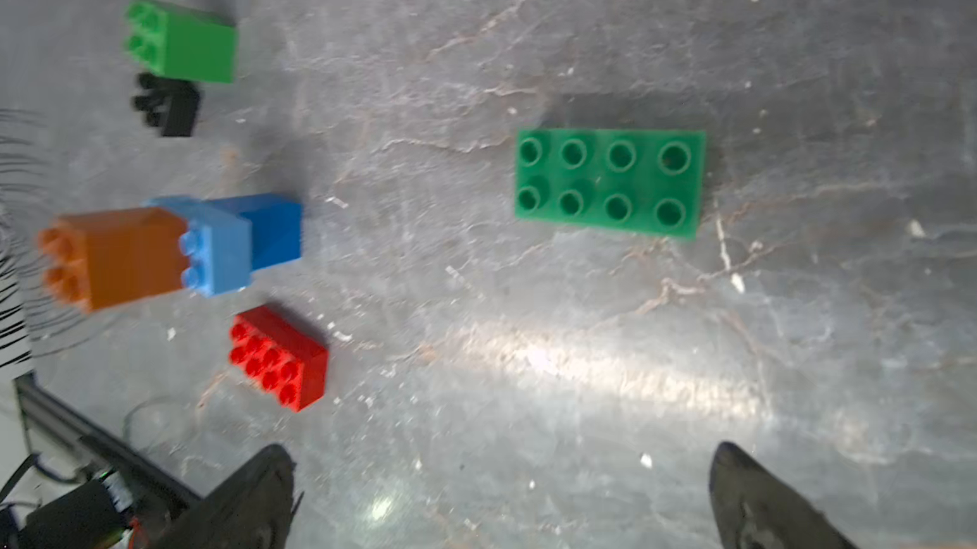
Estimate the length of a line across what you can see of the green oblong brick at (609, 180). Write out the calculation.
True size: about 6.4 cm
Edge pixels: (515, 174), (703, 186)
Size in pixels = sqrt((703 - 515)^2 + (186 - 174)^2) = 188 px
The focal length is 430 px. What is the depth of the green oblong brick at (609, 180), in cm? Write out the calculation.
Distance = focal length * true size / size in pixels = 430 * 6.4 / 188 = 14.6 cm
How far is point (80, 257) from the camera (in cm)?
17.1
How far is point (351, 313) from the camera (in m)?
0.24
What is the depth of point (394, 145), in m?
0.21
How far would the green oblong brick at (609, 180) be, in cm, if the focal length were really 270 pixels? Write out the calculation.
Distance = focal length * true size / size in pixels = 270 * 6.4 / 188 = 9.2 cm
